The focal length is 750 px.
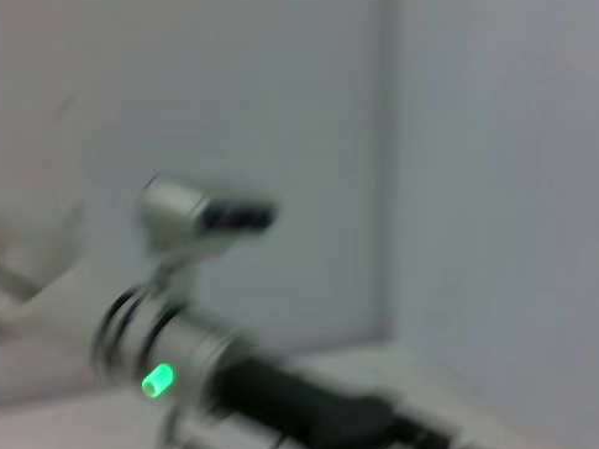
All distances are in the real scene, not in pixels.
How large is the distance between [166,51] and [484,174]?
302 mm

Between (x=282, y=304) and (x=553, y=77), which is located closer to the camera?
(x=553, y=77)

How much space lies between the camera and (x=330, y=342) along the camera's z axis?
0.831m

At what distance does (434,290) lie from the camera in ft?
2.450

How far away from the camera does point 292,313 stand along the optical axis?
2.604 ft

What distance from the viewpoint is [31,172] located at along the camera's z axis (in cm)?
65.5

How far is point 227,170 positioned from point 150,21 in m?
0.154

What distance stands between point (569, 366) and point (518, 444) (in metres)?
0.080

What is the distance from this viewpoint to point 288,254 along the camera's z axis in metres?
0.777

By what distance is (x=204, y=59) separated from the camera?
690 millimetres

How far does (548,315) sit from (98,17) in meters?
0.449

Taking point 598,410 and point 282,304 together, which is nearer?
point 598,410

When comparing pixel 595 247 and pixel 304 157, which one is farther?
pixel 304 157

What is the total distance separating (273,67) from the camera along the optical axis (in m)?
0.720

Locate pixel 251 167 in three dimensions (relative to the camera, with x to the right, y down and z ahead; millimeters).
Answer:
(-47, -57, 736)

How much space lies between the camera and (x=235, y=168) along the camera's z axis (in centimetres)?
72.9

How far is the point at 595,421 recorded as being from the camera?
1.860 feet

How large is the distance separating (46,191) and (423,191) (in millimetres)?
354

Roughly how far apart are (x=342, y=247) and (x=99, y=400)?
0.294m

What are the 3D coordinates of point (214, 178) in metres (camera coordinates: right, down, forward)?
(-0.082, -0.045, 0.722)

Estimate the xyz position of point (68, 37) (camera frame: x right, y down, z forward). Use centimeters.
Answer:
(-19.5, -15.8, 63.9)
